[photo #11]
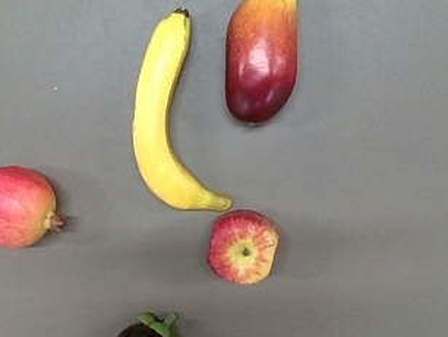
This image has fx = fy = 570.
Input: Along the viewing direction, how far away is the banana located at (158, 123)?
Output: 518 mm.
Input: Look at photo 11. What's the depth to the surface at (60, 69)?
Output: 551 mm.
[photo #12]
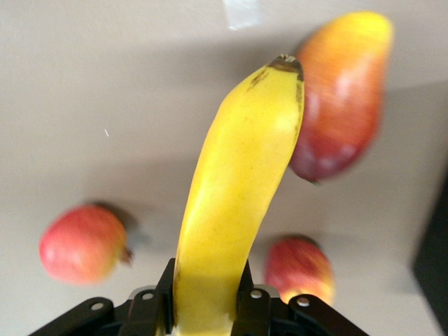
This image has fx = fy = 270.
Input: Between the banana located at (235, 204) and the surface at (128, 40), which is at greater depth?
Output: The surface at (128, 40).
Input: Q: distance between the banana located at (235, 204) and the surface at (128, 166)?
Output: 194 mm.
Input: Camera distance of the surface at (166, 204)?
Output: 294 mm.
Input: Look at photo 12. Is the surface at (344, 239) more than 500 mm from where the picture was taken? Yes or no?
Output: No.
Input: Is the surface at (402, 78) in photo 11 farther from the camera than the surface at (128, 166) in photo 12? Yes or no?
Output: Yes.
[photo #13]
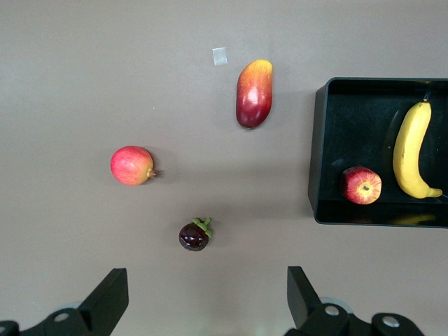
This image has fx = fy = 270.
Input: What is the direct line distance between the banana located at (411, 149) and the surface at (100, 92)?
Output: 602 mm.
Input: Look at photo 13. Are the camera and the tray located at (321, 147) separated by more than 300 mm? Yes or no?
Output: Yes.
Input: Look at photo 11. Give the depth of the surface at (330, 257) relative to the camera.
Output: 573 mm.
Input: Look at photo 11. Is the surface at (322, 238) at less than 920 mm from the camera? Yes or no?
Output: Yes.
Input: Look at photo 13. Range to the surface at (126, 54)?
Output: 516 mm.
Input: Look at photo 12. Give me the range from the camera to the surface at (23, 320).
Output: 435 mm.
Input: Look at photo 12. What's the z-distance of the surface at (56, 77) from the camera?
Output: 234 mm.
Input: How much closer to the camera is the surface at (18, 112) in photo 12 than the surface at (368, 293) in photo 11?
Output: 323 mm.
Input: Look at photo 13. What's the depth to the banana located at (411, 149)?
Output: 491 mm.
